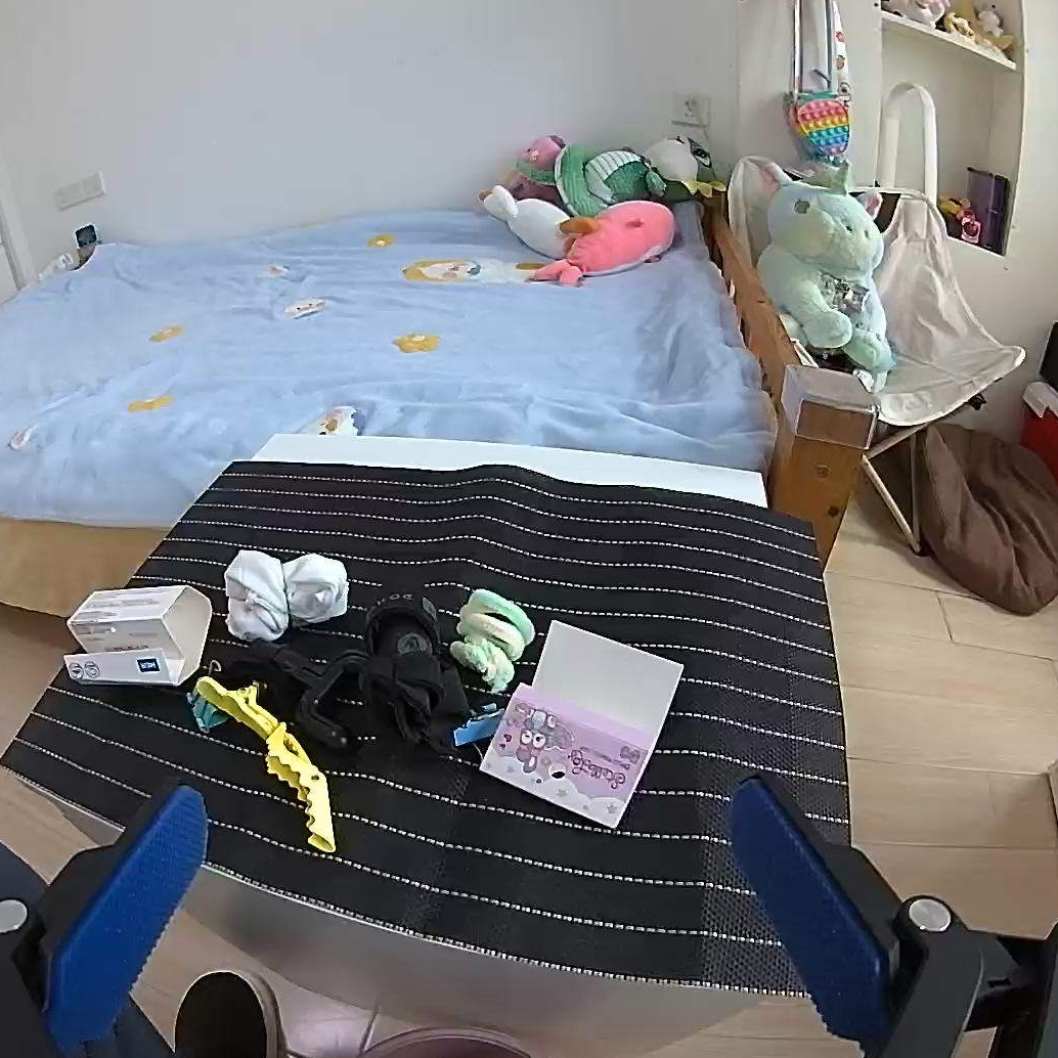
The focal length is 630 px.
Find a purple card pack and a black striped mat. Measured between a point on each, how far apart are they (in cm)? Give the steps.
Purple card pack: at (582, 733), depth ~ 25.4 cm
Black striped mat: at (567, 866), depth ~ 23.4 cm
Gap across the image ~ 5.2 cm
Depth gap = 25.4 - 23.4 = 2.0 cm
Total distance = sqrt(gap across the image**2 + depth gap**2) = sqrt(5.2**2 + 2.0**2) = 5.6 cm
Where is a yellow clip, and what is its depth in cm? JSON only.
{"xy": [285, 753], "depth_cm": 26.2}
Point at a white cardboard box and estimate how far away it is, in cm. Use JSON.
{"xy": [137, 637], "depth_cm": 29.5}
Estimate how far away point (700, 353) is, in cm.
61.7
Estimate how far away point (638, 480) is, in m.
0.415
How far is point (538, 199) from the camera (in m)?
1.176
